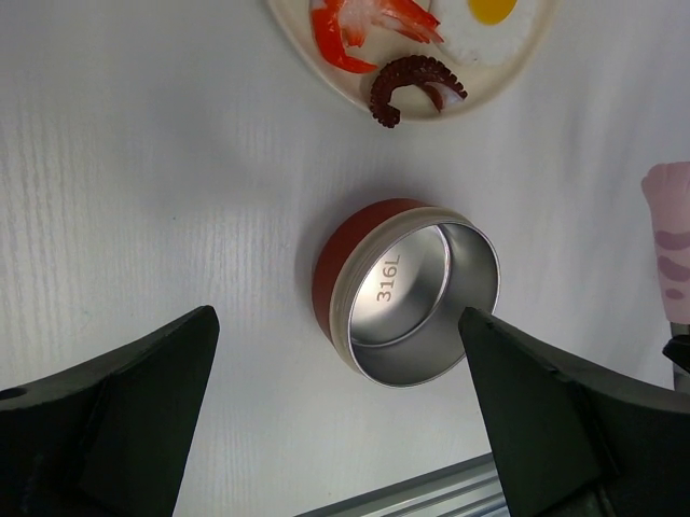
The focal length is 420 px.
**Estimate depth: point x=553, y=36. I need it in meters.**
Around 0.284 m.

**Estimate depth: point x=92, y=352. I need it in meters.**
Around 0.226 m.

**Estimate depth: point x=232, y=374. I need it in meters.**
Around 0.268 m.

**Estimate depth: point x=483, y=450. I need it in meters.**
Around 0.427 m.

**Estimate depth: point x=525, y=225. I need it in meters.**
Around 0.340 m.

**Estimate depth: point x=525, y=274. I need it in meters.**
Around 0.361 m.

